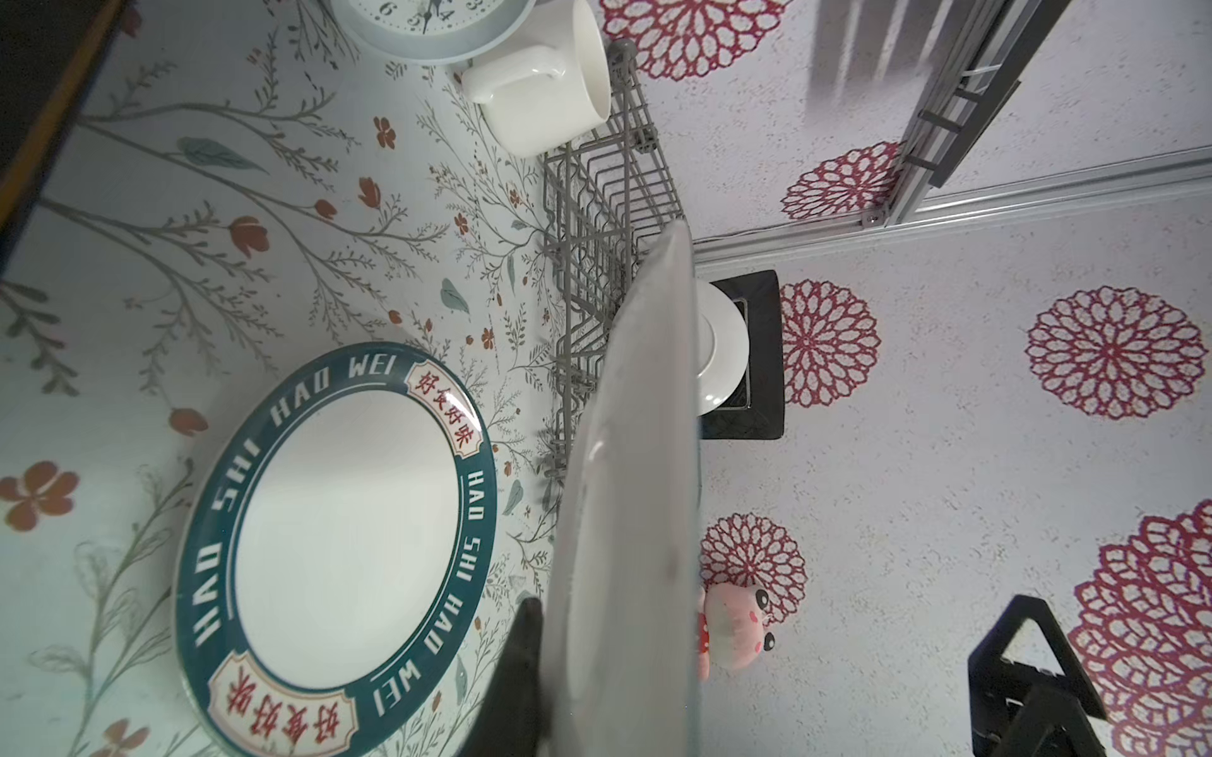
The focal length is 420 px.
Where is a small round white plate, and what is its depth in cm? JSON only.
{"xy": [721, 324], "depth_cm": 53.2}
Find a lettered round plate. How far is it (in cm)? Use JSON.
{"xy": [334, 561], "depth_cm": 18.9}
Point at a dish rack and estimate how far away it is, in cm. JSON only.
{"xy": [616, 185], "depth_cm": 56.5}
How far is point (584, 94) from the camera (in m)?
0.295
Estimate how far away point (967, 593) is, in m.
0.593
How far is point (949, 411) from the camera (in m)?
0.626
